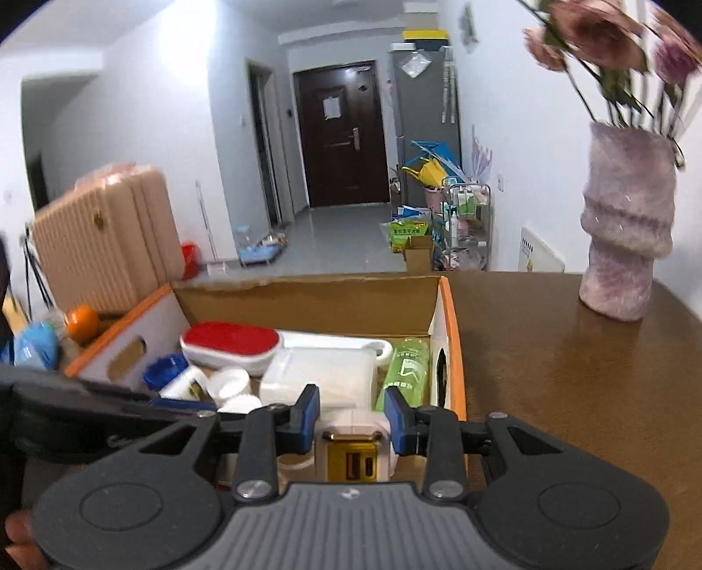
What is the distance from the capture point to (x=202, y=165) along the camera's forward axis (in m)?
2.353

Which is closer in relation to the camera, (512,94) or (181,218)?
(512,94)

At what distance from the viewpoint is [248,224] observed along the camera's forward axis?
298.8 cm

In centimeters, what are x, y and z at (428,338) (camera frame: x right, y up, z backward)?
(8.0, -2.5, -33.1)

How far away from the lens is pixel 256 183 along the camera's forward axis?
3.118 meters

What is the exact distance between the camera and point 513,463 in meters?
0.065

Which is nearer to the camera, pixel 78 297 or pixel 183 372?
pixel 183 372

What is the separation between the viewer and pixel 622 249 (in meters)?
0.278

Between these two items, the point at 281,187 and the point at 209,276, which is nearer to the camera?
the point at 209,276

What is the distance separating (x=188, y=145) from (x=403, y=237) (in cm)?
202.1

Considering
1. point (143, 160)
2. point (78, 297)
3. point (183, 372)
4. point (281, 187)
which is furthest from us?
point (281, 187)

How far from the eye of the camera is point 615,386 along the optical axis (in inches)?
9.12

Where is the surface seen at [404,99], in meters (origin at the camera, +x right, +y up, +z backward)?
(0.449, 1.832, -2.315)

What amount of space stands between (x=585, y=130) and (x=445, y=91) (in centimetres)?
211.7

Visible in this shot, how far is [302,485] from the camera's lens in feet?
0.199

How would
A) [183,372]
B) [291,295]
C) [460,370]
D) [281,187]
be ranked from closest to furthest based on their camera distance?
[460,370], [183,372], [291,295], [281,187]

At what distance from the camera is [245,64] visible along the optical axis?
2.515 metres

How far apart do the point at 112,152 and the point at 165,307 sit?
3.337 metres

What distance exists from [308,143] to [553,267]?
4.186 metres

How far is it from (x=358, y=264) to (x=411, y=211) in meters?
0.694

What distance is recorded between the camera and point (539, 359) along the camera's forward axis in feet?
0.939

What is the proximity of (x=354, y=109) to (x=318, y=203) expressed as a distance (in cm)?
151.3

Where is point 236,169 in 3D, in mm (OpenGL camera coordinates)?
(-1064, 1341, -2673)
